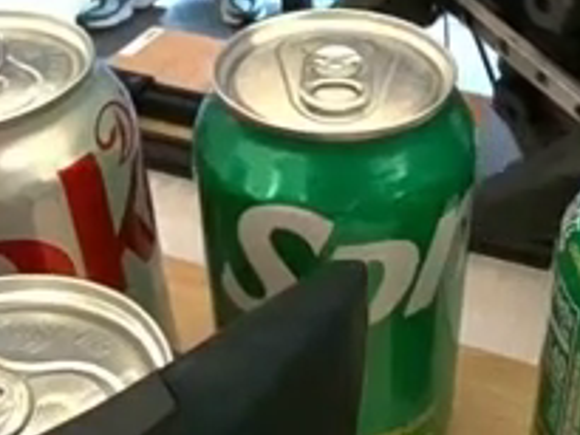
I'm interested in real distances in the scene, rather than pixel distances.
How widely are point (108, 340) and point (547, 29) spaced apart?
21.3 cm

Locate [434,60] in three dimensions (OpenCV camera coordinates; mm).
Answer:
(34, -36, 209)

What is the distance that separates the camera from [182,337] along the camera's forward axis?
1.074ft

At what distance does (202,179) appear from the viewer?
22.0 centimetres

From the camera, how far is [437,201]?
0.21 metres

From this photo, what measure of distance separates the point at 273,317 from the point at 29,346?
0.212ft

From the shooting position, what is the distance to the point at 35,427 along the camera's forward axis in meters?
0.14

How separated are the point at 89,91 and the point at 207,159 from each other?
30 mm

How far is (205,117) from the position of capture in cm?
21.9

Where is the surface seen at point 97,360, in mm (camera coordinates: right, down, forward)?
(-27, 21, 145)

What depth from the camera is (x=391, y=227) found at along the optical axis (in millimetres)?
203

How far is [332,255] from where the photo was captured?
20.7 cm

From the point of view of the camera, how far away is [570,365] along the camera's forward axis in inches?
6.84

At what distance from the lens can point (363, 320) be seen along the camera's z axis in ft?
0.36

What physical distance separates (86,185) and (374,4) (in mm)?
150

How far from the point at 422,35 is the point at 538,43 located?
11.7cm

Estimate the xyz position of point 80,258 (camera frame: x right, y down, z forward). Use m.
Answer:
(-0.045, 0.009, 0.218)
